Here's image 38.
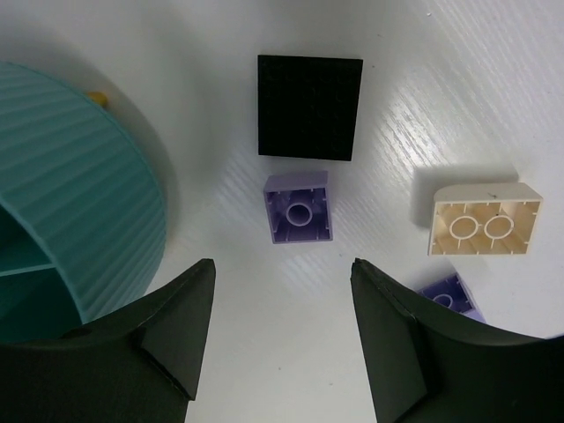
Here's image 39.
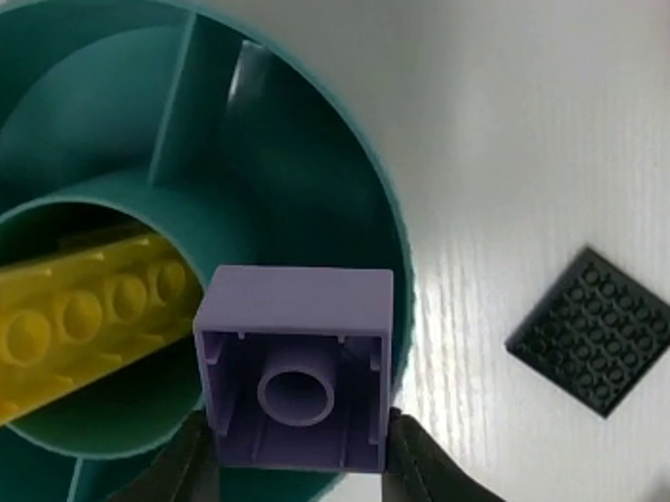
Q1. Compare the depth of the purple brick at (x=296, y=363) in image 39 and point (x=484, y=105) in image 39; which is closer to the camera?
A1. the purple brick at (x=296, y=363) in image 39

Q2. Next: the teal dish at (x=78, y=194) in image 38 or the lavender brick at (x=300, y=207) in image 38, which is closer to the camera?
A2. the teal dish

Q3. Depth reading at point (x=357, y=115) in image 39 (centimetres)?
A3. around 26.8 centimetres

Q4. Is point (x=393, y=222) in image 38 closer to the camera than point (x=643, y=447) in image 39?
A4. yes

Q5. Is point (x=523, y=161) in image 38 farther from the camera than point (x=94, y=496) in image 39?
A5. no

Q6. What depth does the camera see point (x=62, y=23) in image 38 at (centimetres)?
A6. around 16.3 centimetres

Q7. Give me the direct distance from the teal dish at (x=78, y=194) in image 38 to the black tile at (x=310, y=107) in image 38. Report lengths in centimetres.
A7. around 10.5 centimetres

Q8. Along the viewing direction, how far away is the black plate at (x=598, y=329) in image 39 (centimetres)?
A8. around 27.7 centimetres

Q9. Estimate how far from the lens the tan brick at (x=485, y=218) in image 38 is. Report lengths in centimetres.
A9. around 16.5 centimetres

